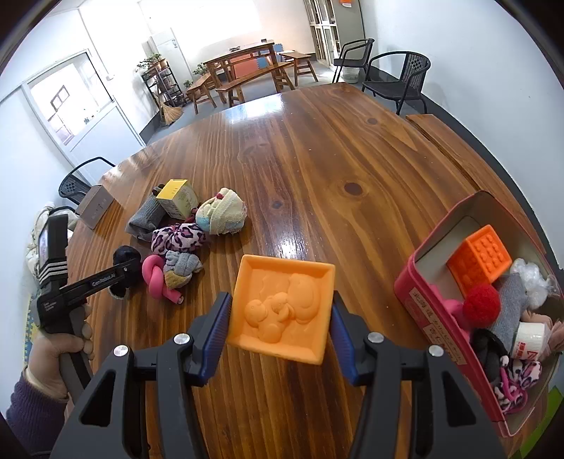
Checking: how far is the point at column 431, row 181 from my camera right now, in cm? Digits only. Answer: 26.9
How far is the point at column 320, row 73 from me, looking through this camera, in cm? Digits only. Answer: 256.2
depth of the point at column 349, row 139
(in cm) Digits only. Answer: 36.0
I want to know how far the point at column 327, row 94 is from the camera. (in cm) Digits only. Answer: 50.0
